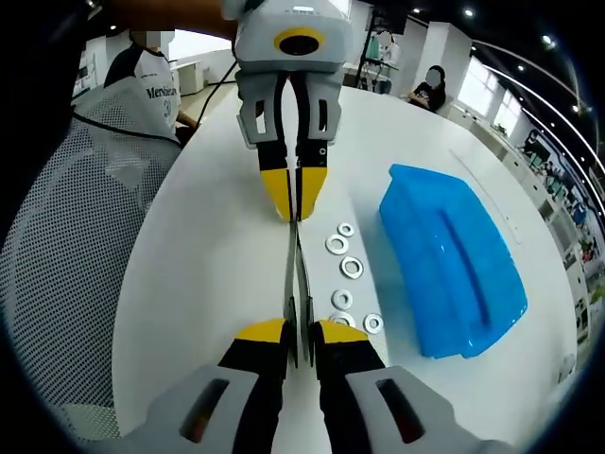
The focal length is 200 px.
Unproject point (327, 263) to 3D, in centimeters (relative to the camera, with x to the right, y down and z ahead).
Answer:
(1.8, 2.5, 15.6)

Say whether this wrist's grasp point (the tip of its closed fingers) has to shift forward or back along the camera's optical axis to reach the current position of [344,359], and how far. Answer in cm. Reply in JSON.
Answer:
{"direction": "back", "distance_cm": 6.0}

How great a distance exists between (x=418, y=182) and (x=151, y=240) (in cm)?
26.3

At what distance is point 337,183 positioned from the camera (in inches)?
8.58

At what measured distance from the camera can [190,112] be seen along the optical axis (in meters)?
2.218

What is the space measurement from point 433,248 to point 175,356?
0.189m

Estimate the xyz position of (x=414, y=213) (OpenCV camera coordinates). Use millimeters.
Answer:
(84, -14, 136)

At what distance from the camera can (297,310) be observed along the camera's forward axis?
0.130m

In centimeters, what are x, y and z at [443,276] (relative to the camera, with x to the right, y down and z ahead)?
(8.9, 2.9, 10.3)

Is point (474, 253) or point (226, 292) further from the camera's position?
point (474, 253)

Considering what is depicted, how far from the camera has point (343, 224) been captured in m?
0.181

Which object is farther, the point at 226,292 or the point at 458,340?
the point at 226,292

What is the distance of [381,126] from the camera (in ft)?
1.212

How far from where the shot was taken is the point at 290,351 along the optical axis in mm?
112

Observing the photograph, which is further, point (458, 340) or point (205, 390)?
point (458, 340)

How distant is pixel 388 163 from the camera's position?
0.268 metres

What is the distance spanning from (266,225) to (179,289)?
9.1 centimetres

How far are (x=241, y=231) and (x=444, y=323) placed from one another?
17.0cm

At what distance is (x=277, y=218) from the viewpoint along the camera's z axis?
0.178 meters

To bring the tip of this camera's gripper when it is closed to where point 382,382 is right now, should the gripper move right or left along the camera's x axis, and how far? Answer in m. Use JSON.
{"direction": "right", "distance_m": 0.022}

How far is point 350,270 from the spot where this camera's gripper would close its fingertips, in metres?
0.052

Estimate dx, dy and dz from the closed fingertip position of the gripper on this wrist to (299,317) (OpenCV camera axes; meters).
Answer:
(-0.008, -0.004, 0.002)

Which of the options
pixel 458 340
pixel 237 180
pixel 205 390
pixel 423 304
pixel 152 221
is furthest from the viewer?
pixel 237 180

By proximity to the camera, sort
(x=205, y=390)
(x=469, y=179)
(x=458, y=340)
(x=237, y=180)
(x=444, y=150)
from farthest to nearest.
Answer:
1. (x=444, y=150)
2. (x=469, y=179)
3. (x=237, y=180)
4. (x=458, y=340)
5. (x=205, y=390)

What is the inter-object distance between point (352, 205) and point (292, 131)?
0.571ft

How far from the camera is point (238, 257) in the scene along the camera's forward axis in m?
0.149

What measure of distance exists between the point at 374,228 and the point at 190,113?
10.391 feet
